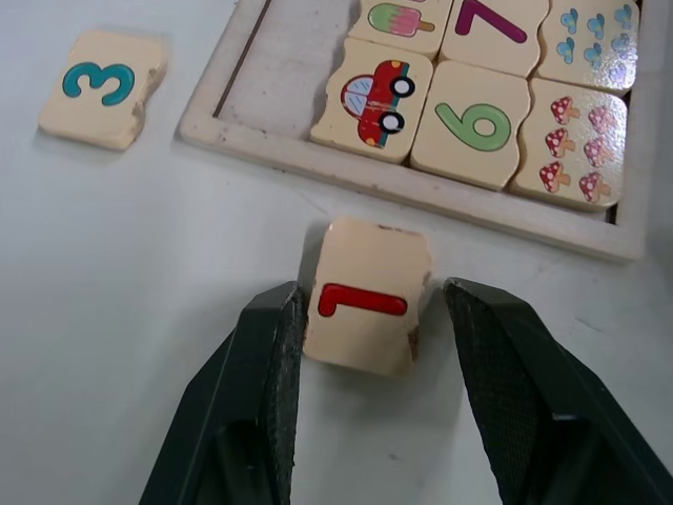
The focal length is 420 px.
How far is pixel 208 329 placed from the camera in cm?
10.1

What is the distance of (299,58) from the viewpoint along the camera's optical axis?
0.395ft

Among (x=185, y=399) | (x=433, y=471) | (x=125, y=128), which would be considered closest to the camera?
(x=185, y=399)

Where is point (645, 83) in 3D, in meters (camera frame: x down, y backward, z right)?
(-0.049, -0.121, 0.091)

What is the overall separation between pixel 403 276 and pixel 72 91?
0.355 feet

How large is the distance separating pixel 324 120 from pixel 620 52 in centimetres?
9.1

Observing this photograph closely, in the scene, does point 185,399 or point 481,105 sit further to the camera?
point 481,105

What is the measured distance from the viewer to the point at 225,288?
104 millimetres

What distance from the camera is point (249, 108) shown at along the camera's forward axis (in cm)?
11.7

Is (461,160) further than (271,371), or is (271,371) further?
(461,160)

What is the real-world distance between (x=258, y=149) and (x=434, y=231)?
52 mm

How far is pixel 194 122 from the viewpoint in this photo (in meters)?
0.116

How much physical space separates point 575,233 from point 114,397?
121 millimetres

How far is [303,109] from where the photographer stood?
11.6 cm

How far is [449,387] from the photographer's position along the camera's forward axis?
3.82 inches

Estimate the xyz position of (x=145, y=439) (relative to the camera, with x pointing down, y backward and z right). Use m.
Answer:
(0.043, -0.094, -0.044)

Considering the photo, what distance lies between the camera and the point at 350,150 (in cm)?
11.1

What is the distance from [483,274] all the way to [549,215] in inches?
0.93

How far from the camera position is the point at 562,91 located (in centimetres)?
11.6

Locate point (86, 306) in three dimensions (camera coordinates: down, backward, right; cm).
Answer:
(1.4, -10.3, -6.3)

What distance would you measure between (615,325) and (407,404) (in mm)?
56

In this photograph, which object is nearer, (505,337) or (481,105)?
(505,337)

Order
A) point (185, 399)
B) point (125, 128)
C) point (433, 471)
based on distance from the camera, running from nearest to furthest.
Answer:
1. point (185, 399)
2. point (433, 471)
3. point (125, 128)
